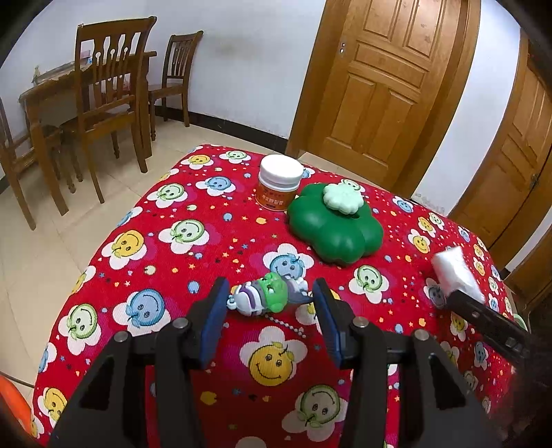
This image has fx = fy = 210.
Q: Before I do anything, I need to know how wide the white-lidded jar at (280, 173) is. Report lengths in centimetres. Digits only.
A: 4
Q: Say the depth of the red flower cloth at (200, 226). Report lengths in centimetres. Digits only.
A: 17
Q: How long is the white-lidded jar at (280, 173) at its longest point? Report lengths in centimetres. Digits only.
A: 5
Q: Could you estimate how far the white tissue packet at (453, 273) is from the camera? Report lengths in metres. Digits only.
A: 0.14
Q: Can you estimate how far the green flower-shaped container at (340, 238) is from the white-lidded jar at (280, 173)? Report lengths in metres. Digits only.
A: 0.07
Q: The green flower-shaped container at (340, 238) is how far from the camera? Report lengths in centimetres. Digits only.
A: 16
